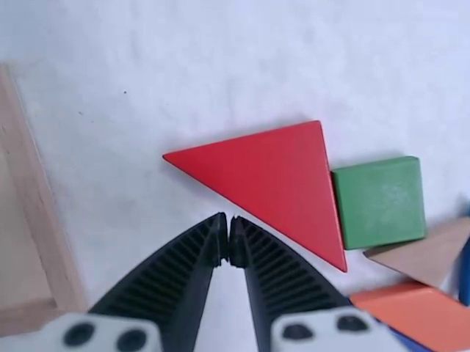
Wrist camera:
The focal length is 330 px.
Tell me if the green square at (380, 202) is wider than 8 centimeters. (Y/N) N
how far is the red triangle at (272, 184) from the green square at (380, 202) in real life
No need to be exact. Just about 5 centimeters.
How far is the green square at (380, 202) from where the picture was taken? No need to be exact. 15 centimeters, roughly.
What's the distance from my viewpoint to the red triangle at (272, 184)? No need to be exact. Its depth is about 15 centimeters.
